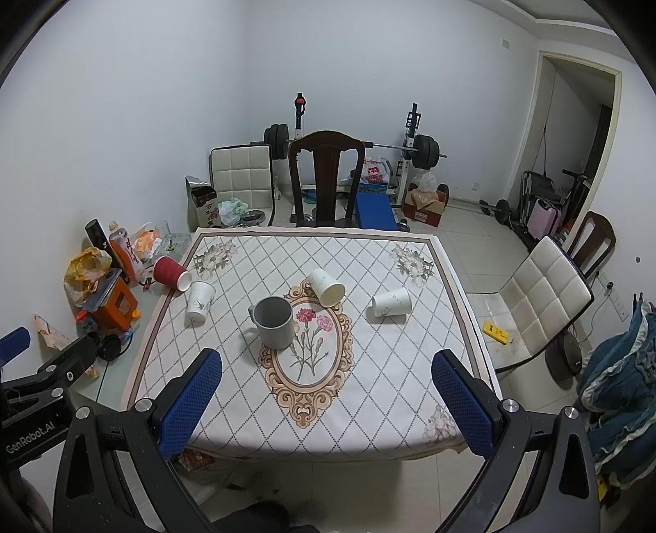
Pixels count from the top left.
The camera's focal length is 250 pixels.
Q1. Give the pixel coordinates of a patterned cloth. Answer in JSON.
A1. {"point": [369, 389]}

Q2. In this image, is the barbell rack located at (409, 149) over 300 cm away from the camera? Answer in JSON.
A2. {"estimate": false}

Q3. What's the distance from my viewpoint to point (429, 217)? Give it in cm. Answer in JSON.
A3. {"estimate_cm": 223.8}

Q4. How far apart, point to point, are point (133, 307) and the red ribbed cup located at (171, 273)? Give it in cm. Answer in JSON.
A4. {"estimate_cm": 17.5}

Q5. Give the depth of the white padded chair located at (540, 295) relative to the camera. Give it in cm. Answer in JSON.
A5. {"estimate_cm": 82.3}

